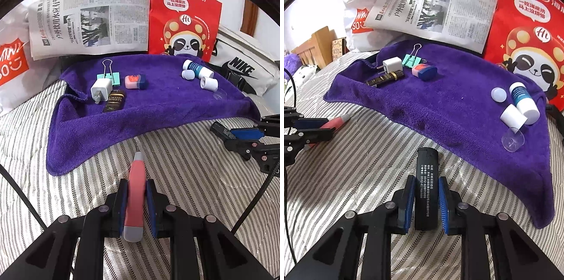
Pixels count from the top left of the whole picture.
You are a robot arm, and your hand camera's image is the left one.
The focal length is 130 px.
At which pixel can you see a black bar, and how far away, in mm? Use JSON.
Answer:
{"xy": [221, 130], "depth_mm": 166}

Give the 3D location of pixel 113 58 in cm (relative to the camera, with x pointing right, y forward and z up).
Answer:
(-5.8, 25.2, 18.3)

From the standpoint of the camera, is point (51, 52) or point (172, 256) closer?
point (172, 256)

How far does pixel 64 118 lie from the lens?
0.125 m

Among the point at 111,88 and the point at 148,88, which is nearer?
the point at 111,88

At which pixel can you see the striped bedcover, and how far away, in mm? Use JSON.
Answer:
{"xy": [30, 172], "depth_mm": 121}

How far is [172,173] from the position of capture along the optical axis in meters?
0.134

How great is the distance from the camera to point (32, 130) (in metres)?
0.162

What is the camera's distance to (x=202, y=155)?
0.492 ft

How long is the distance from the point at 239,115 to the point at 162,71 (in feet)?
0.638

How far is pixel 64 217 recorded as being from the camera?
0.199 ft

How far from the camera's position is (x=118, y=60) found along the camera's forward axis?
0.843ft

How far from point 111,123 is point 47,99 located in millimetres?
193

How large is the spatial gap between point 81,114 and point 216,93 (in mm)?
268

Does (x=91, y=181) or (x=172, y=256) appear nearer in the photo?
(x=172, y=256)

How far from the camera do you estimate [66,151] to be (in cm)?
12.1

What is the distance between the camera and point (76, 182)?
12.0 cm

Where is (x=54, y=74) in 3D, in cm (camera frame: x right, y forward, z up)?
(-20.3, 24.0, 16.2)

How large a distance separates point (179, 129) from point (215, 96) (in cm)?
14.5
